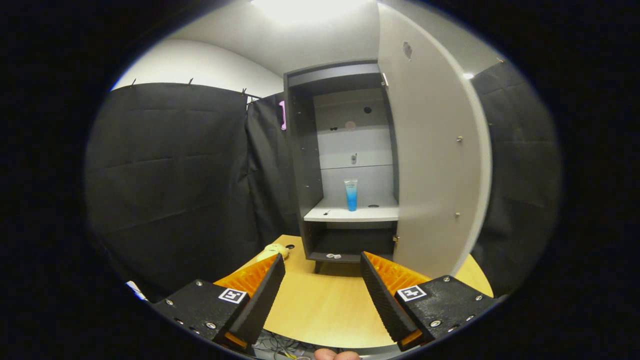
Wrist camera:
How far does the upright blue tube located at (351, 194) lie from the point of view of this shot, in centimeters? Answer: 58.8
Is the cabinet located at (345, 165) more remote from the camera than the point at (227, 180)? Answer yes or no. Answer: no
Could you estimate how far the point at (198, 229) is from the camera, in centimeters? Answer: 77.6
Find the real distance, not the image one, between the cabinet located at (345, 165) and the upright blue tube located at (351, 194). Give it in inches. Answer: 9.0
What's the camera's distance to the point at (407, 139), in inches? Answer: 13.8
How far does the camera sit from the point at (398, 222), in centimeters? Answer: 47.8
